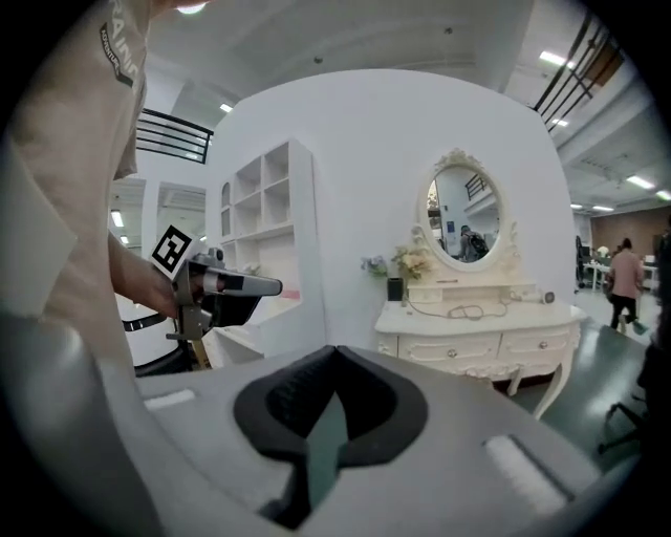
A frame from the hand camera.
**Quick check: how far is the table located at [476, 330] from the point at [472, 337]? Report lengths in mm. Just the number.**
30

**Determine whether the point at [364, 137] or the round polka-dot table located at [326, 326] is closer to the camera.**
no round polka-dot table visible

